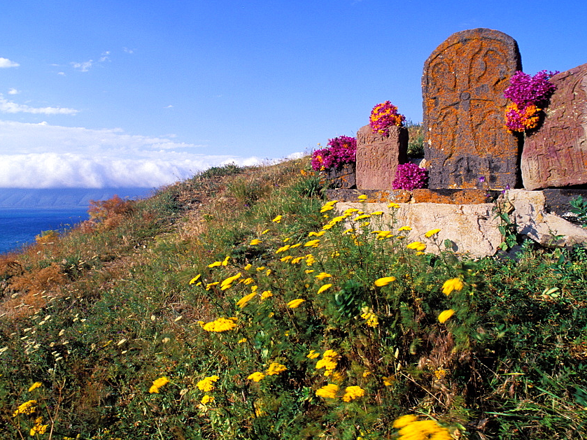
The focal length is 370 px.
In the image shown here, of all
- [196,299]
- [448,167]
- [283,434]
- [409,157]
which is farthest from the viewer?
[409,157]

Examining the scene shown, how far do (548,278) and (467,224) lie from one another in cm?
136

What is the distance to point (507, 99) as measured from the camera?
485cm

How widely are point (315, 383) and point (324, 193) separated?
15.6 feet

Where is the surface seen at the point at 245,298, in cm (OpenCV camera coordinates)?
(-33, 53, 248)

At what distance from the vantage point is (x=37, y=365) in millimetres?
3647

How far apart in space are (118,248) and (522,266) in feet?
25.5

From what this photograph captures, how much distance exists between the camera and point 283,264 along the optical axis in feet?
14.2

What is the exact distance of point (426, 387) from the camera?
210cm

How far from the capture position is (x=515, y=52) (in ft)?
16.1

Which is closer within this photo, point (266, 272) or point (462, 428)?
point (462, 428)

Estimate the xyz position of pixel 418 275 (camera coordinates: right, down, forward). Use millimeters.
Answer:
(984, 436, 2874)

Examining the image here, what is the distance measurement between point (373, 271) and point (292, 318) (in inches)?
27.9

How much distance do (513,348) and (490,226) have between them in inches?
100

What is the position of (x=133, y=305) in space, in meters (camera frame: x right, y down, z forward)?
(-2.05, 1.10, 4.73)

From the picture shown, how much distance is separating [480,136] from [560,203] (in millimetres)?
1344

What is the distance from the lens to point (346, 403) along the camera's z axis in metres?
1.90

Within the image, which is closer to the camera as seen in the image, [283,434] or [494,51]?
[283,434]

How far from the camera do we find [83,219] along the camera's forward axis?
11546 millimetres

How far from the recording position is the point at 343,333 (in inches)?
104

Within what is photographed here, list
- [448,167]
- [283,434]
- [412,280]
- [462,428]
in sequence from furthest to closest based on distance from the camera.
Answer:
[448,167] → [412,280] → [283,434] → [462,428]

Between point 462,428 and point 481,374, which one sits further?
point 481,374

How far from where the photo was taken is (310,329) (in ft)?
8.62
